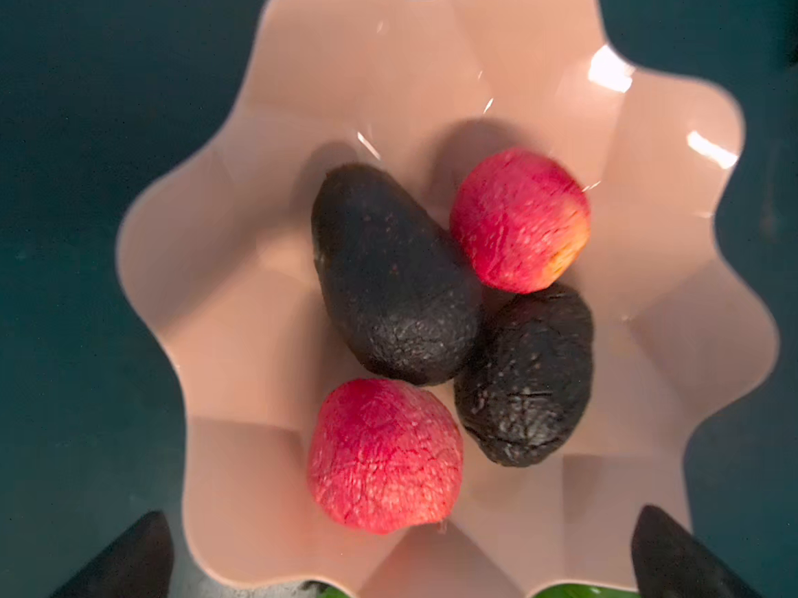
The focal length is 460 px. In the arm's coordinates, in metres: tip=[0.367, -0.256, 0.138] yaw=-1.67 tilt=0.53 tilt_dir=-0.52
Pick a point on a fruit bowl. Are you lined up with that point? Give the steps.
Fruit bowl: pixel (609, 70)
Where the gripper would land: (353, 404)
Offset right in the image ≈ 0.111 m
Offset up in the image ≈ 0.122 m
Image right, in the arm's axes = (cos(yaw), sin(yaw)) = (cos(-1.67), sin(-1.67)) = (-0.099, -0.995)
Image up, in the arm's axes = (-sin(yaw), cos(yaw)) = (0.995, -0.099)
Move = offset right × image right + offset up × image up = 0.111 × (-0.099, -0.995) + 0.122 × (0.995, -0.099) = (0.110, -0.123) m
Target = tip + move = (0.367, -0.256) + (0.110, -0.123) = (0.477, -0.379) m
Distance to move = √(0.110² + (-0.123)²) = 0.165 m
Lined up (within 0.02 m)? 0.165 ≥ 0.02, so no
